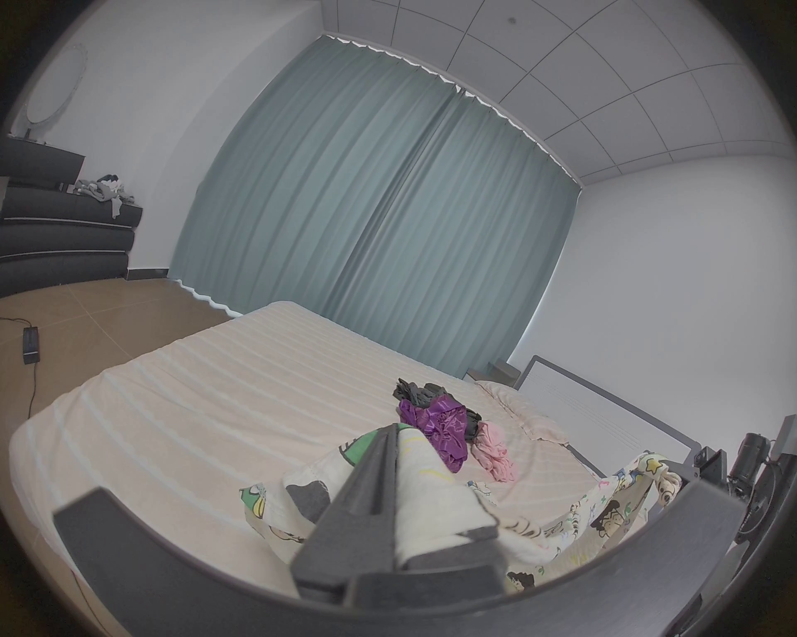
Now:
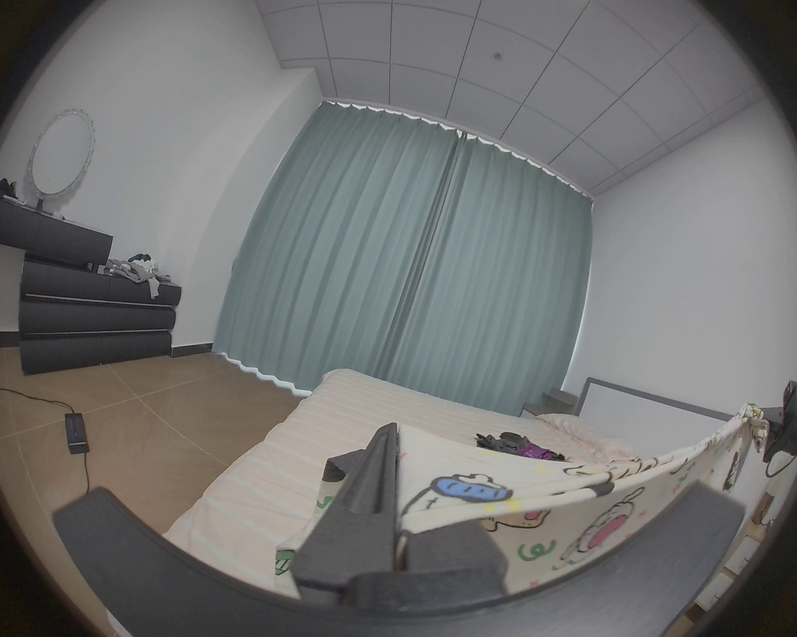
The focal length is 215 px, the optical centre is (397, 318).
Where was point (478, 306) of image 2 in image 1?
[437, 261]
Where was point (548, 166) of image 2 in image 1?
[543, 142]
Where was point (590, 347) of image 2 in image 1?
[544, 327]
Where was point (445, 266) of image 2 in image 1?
[410, 216]
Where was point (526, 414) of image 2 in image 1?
[467, 378]
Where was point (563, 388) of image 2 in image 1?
[509, 361]
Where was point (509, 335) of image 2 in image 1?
[464, 297]
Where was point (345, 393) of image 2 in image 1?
[277, 319]
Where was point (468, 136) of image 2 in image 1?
[466, 93]
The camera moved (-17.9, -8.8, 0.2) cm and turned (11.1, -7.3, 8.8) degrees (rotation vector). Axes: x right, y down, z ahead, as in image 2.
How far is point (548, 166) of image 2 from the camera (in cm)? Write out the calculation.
Match in image 1: (543, 142)
Lens distortion: too large to triangulate
Depth: about 172.3 cm
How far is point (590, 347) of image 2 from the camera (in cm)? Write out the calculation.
Match in image 1: (544, 327)
Lens distortion: too large to triangulate
Depth: about 154.7 cm
